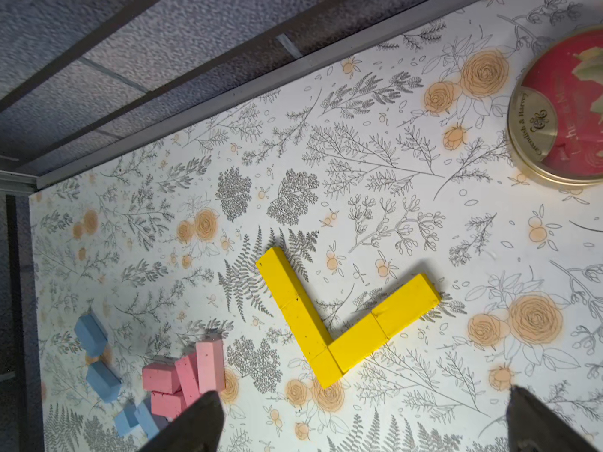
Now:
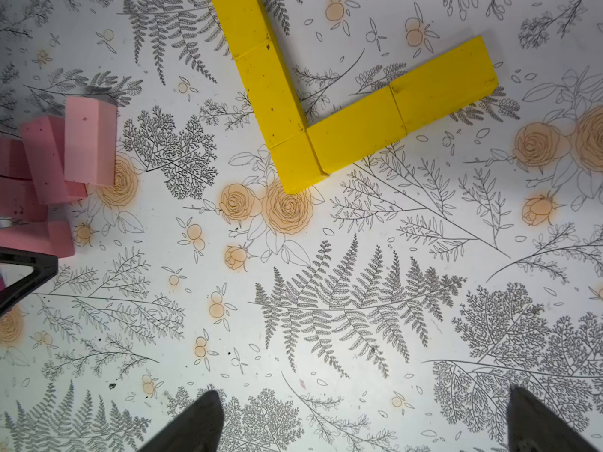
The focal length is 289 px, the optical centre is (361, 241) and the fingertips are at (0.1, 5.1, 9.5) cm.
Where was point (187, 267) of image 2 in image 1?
[273, 440]
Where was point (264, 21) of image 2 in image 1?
[292, 285]
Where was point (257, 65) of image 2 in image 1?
[292, 311]
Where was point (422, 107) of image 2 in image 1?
[395, 323]
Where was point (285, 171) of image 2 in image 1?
[319, 375]
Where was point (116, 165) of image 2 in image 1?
[225, 374]
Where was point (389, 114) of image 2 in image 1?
[376, 331]
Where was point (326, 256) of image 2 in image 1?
[359, 425]
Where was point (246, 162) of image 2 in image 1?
[297, 364]
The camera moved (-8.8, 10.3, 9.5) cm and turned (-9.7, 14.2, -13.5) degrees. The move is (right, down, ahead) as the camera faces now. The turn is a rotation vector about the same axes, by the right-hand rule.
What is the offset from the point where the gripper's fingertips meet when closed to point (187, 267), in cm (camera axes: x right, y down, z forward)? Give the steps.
Match in image 1: (273, 440)
Lens distortion: small, but non-square pixels can throw off triangulation
Depth by eye ≈ 23.5 cm
Right of the camera ≈ -14.3 cm
Down from the camera ≈ 2.0 cm
Offset = (right, down, depth) − fingertips = (-14.3, 2.0, 23.5) − (0.1, 5.1, 9.5) = (-14.4, -3.1, 14.0) cm
Is that point where the fingertips would close? no
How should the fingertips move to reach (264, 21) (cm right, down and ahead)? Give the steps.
Match in image 1: (292, 285)
Lens distortion: small, but non-square pixels can throw off triangulation
Depth by eye ≈ 19.3 cm
Right of the camera ≈ -6.5 cm
Down from the camera ≈ -13.7 cm
Offset = (right, down, depth) − fingertips = (-6.5, -13.7, 19.3) − (0.1, 5.1, 9.5) = (-6.6, -18.8, 9.8) cm
Is that point where the fingertips would close? no
